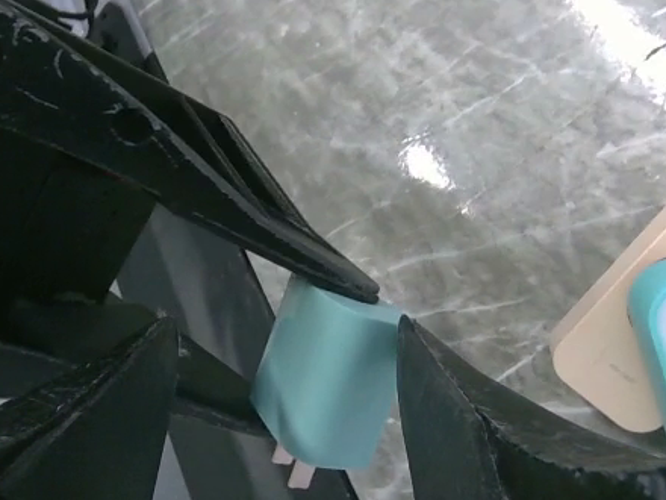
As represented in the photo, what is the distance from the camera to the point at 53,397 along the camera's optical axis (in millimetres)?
91

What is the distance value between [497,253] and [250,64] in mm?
225

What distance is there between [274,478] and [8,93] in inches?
11.31

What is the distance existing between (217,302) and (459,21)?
0.23 meters

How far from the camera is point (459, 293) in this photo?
29.8cm

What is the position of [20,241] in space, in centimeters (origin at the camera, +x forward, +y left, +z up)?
(15.6, 8.4, 0.2)

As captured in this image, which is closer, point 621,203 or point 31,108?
point 31,108

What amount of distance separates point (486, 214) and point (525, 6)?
104mm

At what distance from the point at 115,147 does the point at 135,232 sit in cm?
7.0

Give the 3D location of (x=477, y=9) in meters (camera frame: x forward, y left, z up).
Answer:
(0.314, -0.075, 0.125)

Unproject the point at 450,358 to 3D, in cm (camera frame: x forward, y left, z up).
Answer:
(11.1, -2.2, -2.0)

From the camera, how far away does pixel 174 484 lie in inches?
15.60

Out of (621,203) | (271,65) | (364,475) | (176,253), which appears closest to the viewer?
(621,203)

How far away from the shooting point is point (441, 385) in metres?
0.10

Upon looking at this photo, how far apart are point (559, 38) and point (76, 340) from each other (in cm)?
25.1

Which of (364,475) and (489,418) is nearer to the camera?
(489,418)

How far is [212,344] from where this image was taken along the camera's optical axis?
0.39m

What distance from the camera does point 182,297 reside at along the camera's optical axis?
41.7 centimetres

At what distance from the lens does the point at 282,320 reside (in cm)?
17.0

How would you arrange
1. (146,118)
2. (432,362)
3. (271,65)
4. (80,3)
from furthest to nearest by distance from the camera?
(80,3), (271,65), (146,118), (432,362)

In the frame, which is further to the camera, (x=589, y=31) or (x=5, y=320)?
(x=589, y=31)

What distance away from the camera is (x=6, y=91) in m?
0.11

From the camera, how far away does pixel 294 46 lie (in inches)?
15.29
